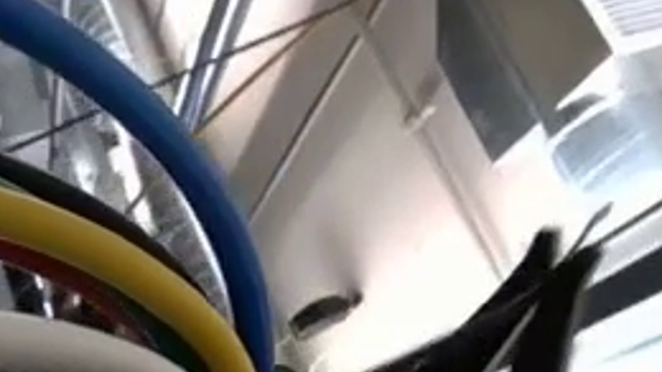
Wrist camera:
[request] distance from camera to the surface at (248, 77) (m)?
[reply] approx. 4.19 m
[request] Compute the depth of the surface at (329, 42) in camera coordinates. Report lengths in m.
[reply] approx. 3.64 m
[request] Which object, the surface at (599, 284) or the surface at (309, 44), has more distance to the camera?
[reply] the surface at (309, 44)
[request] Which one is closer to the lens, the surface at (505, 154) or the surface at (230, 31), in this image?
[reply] the surface at (505, 154)
